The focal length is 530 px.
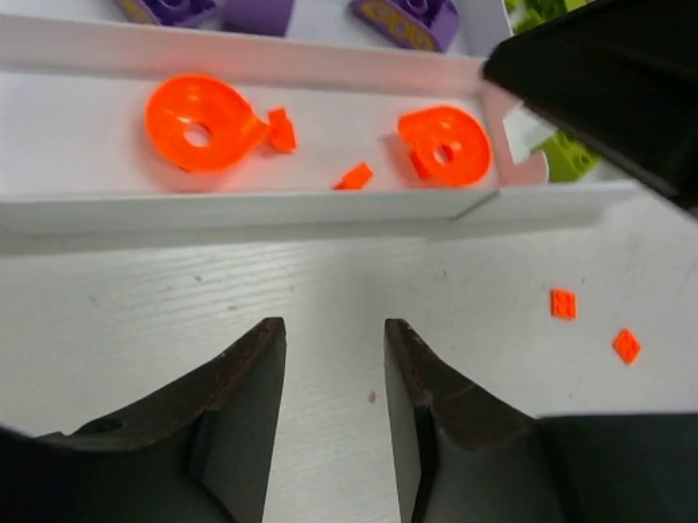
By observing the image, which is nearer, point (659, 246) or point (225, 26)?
point (225, 26)

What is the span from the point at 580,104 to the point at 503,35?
180mm

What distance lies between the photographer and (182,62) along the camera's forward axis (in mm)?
247

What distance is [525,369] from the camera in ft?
0.944

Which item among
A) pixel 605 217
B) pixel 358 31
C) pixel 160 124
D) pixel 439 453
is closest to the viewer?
pixel 439 453

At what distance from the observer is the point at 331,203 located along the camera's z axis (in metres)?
0.240

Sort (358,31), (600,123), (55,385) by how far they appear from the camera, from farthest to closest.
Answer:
1. (358,31)
2. (55,385)
3. (600,123)

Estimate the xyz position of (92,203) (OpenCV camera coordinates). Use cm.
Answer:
(-9.5, -2.1, 19.6)

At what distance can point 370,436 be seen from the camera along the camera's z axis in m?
0.245

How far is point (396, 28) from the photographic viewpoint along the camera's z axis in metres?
0.299

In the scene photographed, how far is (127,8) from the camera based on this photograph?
0.247 m

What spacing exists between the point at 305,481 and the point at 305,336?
64mm

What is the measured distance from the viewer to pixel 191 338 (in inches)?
9.00

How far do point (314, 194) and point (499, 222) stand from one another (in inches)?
5.24

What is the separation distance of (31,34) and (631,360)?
0.353 metres

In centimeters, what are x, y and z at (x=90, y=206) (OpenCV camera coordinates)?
(-9.7, -2.1, 19.9)

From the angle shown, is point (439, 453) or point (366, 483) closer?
point (439, 453)

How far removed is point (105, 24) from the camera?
0.219m

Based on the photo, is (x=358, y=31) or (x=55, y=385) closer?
(x=55, y=385)

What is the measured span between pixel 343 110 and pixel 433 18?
0.078 meters

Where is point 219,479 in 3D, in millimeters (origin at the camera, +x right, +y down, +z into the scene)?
(-20, 33, 80)

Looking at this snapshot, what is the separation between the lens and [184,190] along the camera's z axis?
0.795 feet

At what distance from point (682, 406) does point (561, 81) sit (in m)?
0.271
